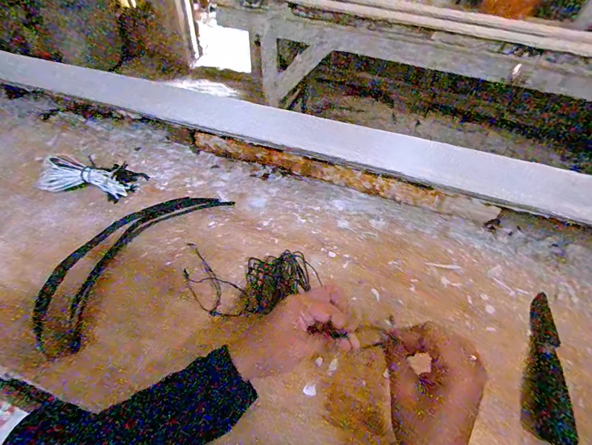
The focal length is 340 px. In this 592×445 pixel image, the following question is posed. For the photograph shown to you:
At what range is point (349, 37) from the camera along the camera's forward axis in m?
1.499

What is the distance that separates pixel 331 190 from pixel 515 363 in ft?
1.201

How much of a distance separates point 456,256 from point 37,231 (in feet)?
2.110

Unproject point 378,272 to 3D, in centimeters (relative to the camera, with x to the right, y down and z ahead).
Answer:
(12.0, 7.2, 49.3)

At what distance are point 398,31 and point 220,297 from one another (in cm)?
149.0

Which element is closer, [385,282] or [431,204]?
[385,282]

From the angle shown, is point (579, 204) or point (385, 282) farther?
point (579, 204)

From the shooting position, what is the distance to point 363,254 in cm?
51.8

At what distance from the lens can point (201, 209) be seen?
561mm

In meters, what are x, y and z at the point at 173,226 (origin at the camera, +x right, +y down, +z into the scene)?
(-0.190, 0.006, 0.526)

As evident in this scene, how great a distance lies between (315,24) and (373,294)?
1357mm

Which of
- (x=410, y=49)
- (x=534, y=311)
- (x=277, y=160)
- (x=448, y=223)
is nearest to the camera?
(x=534, y=311)

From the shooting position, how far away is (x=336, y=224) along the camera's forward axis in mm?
561

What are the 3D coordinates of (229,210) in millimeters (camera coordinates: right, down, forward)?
(-113, -20, 570)

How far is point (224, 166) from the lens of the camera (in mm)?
642

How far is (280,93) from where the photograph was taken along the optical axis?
1596mm

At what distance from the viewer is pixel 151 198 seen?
22.20 inches

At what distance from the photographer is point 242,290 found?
1.487 feet

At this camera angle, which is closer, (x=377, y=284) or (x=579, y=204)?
(x=377, y=284)

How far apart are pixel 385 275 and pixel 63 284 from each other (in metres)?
0.433

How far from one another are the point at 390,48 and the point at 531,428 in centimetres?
153.6

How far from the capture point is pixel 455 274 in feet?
1.635

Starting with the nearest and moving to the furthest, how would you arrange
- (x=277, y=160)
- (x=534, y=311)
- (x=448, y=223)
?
(x=534, y=311) → (x=448, y=223) → (x=277, y=160)
